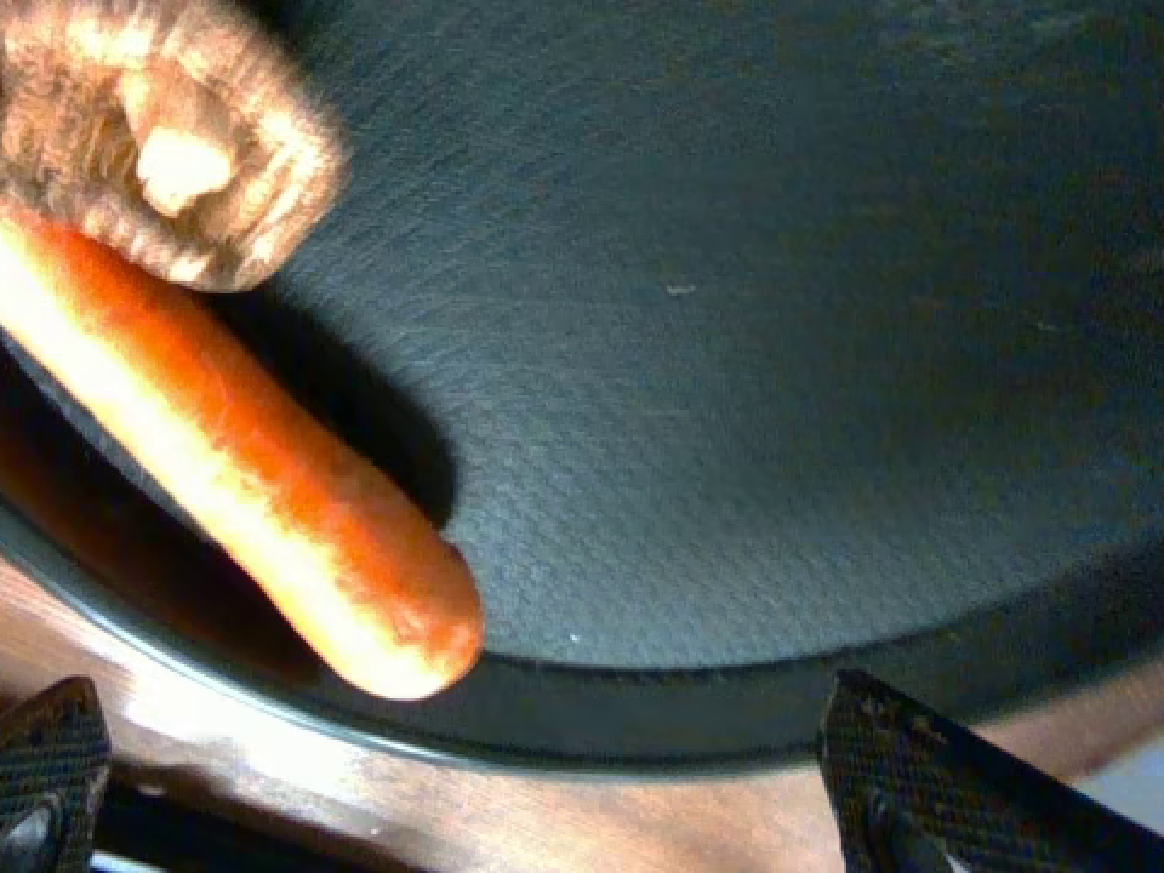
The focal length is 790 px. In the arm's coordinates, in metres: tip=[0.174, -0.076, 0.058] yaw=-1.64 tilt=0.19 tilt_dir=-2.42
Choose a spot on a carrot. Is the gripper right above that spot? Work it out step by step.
Carrot: pixel (352, 561)
Where the gripper would land: (417, 411)
Offset right in the image: about -0.013 m
Offset up in the image: about -0.011 m
Image right, in the arm's axes = (cos(yaw), sin(yaw)) = (cos(-1.64), sin(-1.64)) = (-0.069, -0.998)
Image up, in the arm's axes = (-sin(yaw), cos(yaw)) = (0.998, -0.069)
Move = offset right * image right + offset up * image up = -0.013 * (-0.069, -0.998) + (-0.011) * (0.998, -0.069) = (-0.010, 0.014) m
New position = tip + move = (0.174, -0.076) + (-0.010, 0.014) = (0.164, -0.062) m
Length of the move = sqrt((-0.010)^2 + 0.014^2) = 0.017 m
Lined up (within 0.02 m)? 0.017 < 0.02, so yes
